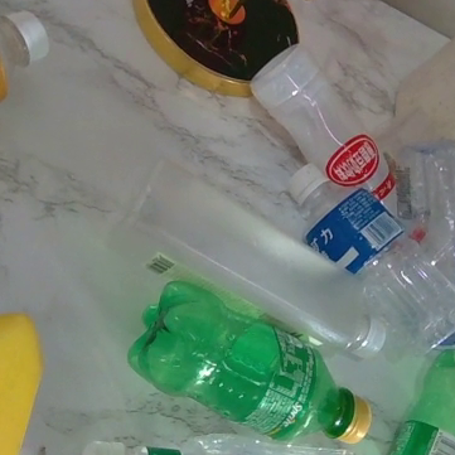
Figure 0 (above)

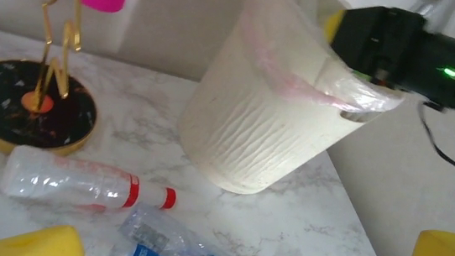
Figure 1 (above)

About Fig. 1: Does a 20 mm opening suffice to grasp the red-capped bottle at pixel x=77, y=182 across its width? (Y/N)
N.
